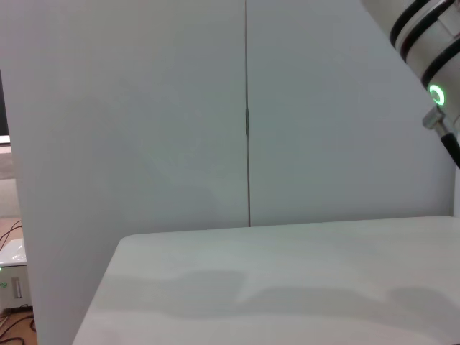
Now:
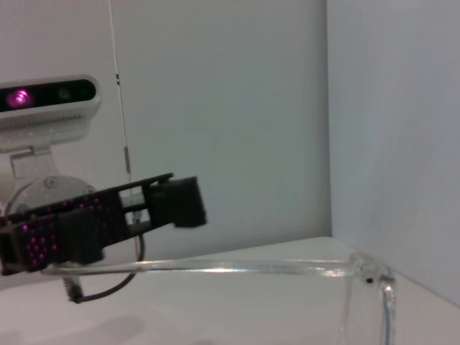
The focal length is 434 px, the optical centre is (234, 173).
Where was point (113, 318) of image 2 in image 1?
[237, 265]
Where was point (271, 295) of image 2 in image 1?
[394, 261]
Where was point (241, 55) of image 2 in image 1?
[368, 18]
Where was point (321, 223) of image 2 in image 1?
[441, 201]
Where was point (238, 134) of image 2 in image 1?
[358, 101]
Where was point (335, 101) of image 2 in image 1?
out of view
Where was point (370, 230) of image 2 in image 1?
out of view
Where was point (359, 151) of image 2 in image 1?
out of view
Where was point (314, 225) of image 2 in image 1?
[433, 202]
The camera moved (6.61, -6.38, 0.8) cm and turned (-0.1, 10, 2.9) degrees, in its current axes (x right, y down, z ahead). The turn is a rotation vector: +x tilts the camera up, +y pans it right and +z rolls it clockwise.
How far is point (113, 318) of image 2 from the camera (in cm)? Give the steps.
Match in image 1: (237, 265)
Lens distortion: small
Corrected for the turn = (237, 265) rotated by (0.1, -10, -2.9) degrees = (165, 267)
Disparity in x = 165 - 113 = 52 px
Pixels from centre = 165 - 234 = -69 px
Depth = (focal length * move right - pixels from centre * move ahead) / disparity = (434 * 6.61 - (-69) * 0.8) / 52 = (2868.74 - (-55.2)) / 52 = 2923.94 / 52 = 56.2 cm
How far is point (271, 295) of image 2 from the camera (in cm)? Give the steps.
Match in image 1: (394, 261)
Lens distortion: small
Corrected for the turn = (394, 261) rotated by (0.1, -10, -2.9) degrees = (316, 250)
Disparity in x = 316 - 271 = 45 px
Pixels from centre = 316 - 234 = 82 px
Depth = (focal length * move right - pixels from centre * move ahead) / disparity = (434 * 6.61 - 82 * 0.8) / 45 = (2868.74 - 65.6) / 45 = 2803.14 / 45 = 62.3 cm
